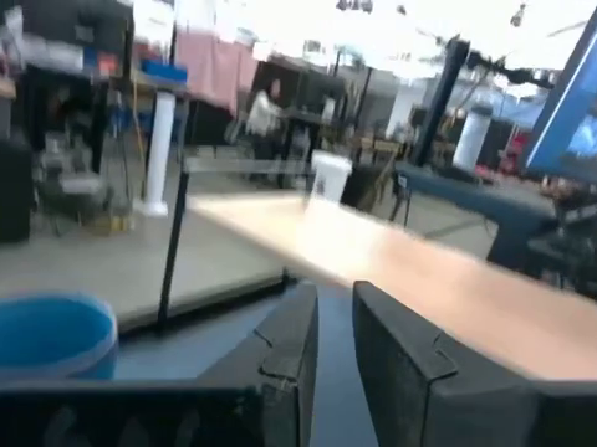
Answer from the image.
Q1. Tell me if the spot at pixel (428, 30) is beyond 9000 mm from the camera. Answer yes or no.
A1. No.

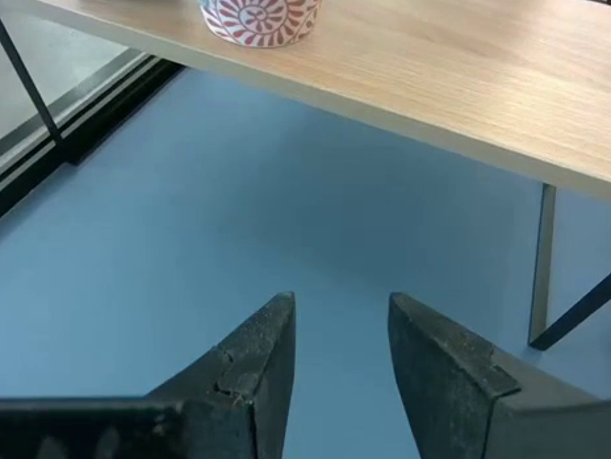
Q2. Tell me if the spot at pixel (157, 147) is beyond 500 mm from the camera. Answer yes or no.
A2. No.

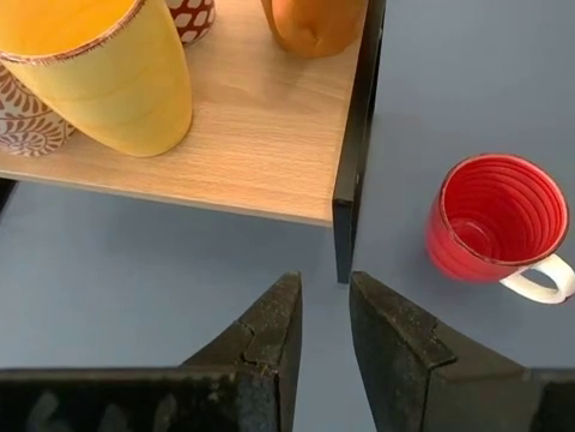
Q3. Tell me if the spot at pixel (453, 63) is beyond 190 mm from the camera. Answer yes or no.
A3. Yes.

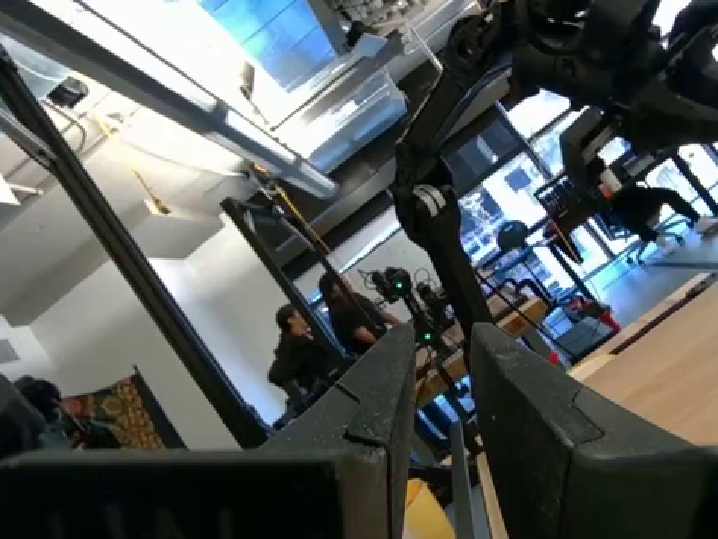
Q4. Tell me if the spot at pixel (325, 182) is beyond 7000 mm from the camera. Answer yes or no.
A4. No.

